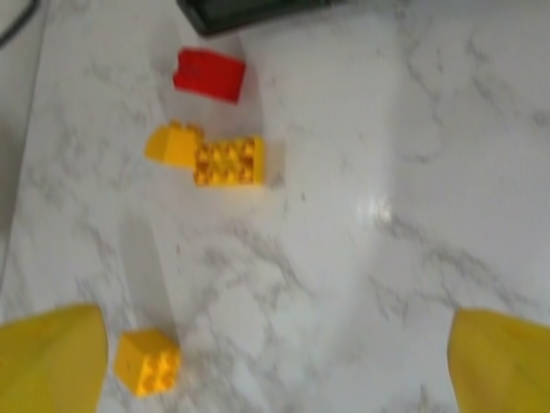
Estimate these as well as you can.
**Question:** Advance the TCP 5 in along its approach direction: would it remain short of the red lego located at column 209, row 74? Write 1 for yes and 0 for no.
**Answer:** 1

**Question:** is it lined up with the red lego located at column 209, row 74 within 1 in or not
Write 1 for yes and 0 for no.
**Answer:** 0

